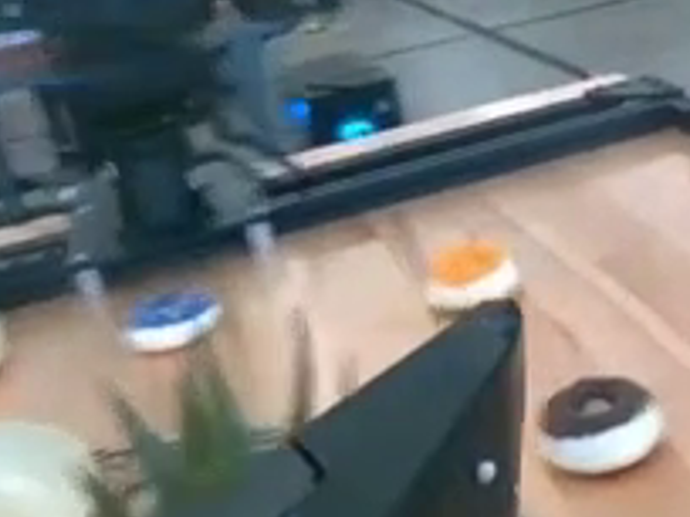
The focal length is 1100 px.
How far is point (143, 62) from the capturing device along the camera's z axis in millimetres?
710

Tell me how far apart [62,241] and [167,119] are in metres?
0.122

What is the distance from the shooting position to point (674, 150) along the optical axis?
752 mm

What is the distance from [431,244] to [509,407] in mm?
600

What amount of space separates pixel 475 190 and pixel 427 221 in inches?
1.93

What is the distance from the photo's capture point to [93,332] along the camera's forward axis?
27.32 inches

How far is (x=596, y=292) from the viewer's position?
1.888 ft

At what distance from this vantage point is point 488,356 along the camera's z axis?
94 millimetres

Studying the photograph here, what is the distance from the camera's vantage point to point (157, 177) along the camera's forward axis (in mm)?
758

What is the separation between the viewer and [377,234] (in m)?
0.732

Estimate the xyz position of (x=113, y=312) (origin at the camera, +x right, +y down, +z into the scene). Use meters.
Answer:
(-0.131, 0.031, 0.715)

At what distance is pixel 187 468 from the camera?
297mm

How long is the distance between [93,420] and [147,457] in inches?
11.26

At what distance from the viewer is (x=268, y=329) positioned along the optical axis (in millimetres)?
635

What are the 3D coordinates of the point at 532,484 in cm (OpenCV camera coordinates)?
(7.4, 8.9, 43.3)

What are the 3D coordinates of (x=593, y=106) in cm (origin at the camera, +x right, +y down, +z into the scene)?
(19.5, -12.0, 84.4)
